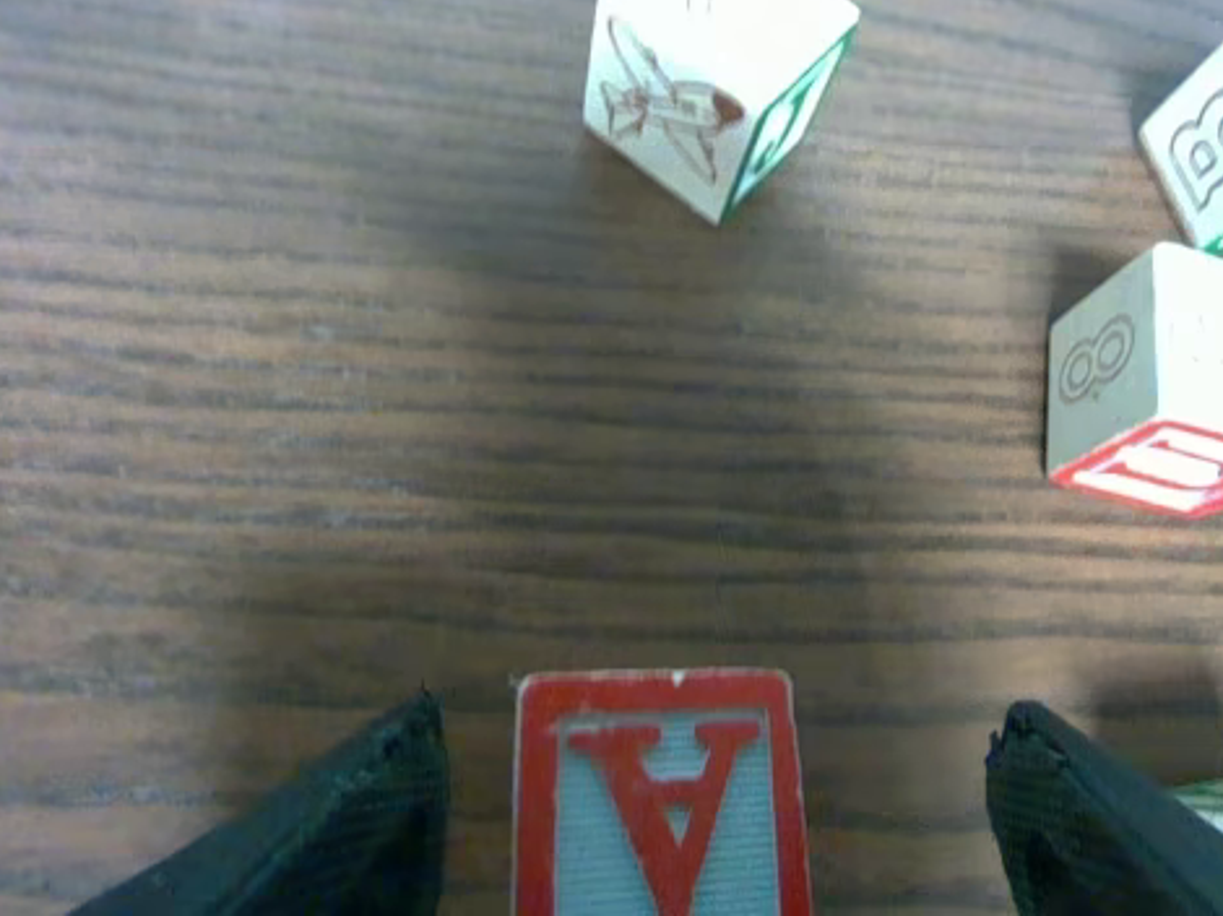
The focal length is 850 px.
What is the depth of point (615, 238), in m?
0.141
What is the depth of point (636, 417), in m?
0.131
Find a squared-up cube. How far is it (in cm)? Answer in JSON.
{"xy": [1193, 417], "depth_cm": 11.9}
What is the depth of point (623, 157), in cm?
14.7
